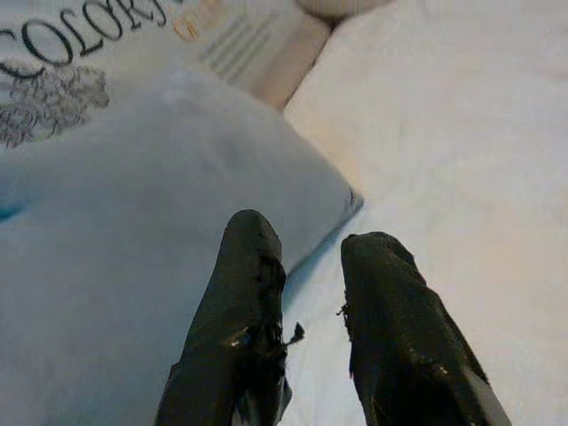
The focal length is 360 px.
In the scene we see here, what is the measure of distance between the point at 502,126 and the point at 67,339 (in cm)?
41.5

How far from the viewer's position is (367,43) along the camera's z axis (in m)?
0.70

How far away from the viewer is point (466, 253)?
0.28m

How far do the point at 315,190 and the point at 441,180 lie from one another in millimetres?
121

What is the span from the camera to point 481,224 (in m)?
0.29

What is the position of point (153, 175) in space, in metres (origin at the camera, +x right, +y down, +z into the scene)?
(-0.103, -0.027, 0.277)

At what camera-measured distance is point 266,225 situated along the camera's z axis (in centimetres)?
9.5

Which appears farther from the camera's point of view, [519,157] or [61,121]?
[61,121]

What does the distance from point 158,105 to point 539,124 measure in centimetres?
34.9

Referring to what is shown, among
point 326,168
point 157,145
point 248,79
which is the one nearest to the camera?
point 157,145

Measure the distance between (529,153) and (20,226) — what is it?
0.40 metres

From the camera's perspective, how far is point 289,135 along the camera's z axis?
36.1 centimetres

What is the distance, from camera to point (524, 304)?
9.03 inches

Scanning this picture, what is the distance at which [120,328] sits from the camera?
24.1 cm

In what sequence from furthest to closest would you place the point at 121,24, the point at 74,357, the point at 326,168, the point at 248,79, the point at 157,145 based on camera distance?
the point at 248,79, the point at 121,24, the point at 326,168, the point at 157,145, the point at 74,357

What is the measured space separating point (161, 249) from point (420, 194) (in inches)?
9.41

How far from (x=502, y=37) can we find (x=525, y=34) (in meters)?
0.03

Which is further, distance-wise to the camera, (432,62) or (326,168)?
(432,62)

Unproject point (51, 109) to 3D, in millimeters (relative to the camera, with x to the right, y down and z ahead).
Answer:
(-263, -113, 397)

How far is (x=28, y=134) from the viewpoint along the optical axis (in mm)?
374

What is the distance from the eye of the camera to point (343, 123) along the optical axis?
20.07 inches

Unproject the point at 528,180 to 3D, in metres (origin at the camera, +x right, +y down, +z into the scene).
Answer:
(0.201, -0.025, 0.297)
